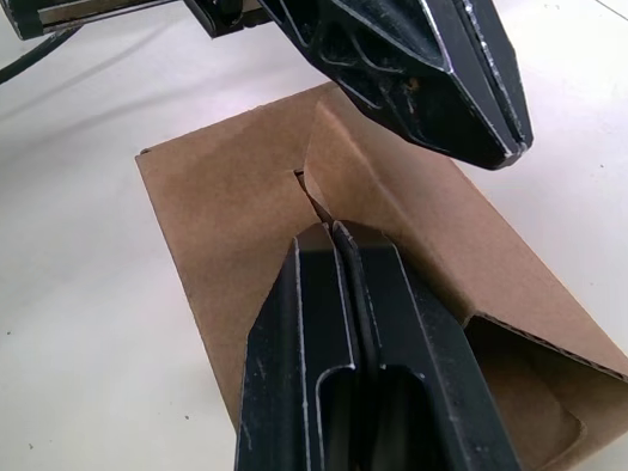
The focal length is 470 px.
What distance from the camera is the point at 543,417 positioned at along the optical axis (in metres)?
0.086

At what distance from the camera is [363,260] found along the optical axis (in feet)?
0.251

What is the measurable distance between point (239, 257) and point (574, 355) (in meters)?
0.068

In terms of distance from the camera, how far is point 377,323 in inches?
2.56

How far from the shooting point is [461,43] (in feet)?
0.253

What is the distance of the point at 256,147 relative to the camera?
0.119m

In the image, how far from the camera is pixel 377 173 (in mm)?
96

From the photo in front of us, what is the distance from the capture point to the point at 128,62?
236 mm

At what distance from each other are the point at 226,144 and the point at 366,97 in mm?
44

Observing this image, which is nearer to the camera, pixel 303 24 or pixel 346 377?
pixel 346 377

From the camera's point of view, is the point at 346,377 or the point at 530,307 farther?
the point at 530,307

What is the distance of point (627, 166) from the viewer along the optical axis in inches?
7.78

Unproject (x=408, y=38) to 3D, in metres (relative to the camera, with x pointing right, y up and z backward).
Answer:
(0.015, 0.032, -0.075)

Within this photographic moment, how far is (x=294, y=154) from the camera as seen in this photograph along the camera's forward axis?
117 millimetres

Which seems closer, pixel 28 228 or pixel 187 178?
pixel 187 178

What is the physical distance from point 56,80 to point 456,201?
0.712 feet

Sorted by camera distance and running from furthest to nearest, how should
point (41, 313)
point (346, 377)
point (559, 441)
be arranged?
point (41, 313) > point (559, 441) > point (346, 377)

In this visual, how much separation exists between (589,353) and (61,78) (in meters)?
0.250

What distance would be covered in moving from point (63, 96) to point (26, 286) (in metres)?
0.105

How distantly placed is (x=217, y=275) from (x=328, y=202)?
0.031 meters

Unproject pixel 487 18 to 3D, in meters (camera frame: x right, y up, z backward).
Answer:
(0.030, 0.037, -0.081)

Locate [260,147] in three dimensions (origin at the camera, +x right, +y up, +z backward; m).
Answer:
(-0.014, 0.023, -0.119)

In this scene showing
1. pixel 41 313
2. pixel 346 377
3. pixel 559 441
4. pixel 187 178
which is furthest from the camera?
pixel 41 313
